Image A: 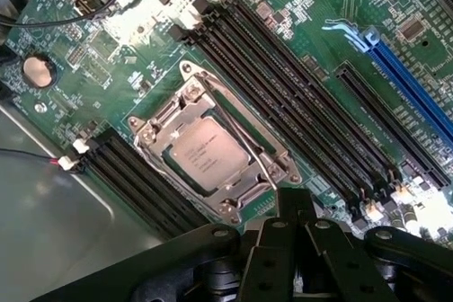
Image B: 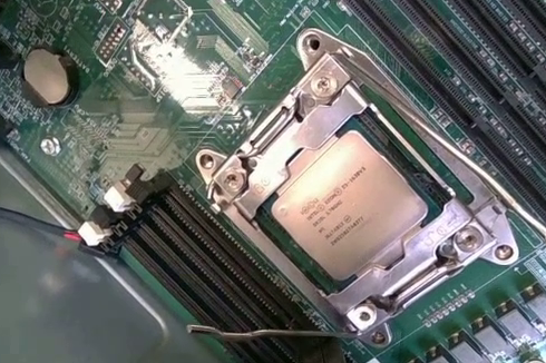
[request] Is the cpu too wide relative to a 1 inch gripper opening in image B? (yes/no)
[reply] yes
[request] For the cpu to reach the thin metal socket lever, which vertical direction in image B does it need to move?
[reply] down
